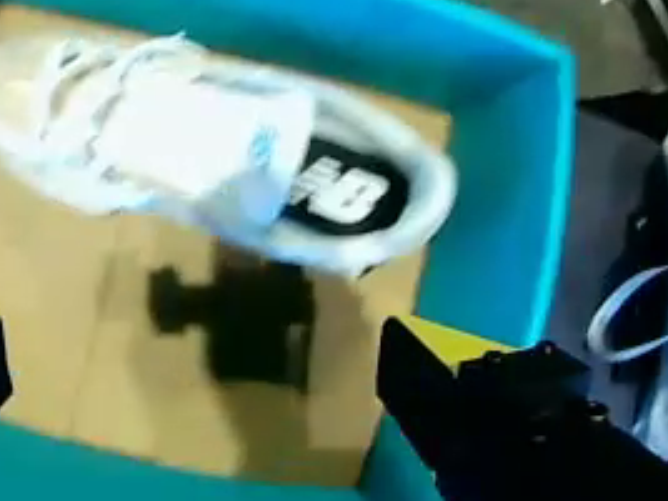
Give an estimate of the distance between point column 584, row 359 and the shoe seen at column 196, row 139. Report lengths in meters. Leave out the unit.

0.400

How do point column 291, row 241 and the shoe seen at column 196, row 139 compare, which is closer to the camera?

shoe seen at column 196, row 139

I need the actual distance from point column 91, row 201 to point column 291, row 241, not the on-screen one. Report lengths in meters. Leave out the unit.

0.128

I'm trying to tell which is farther from the camera, point column 253, row 96 or point column 91, row 201.

point column 91, row 201

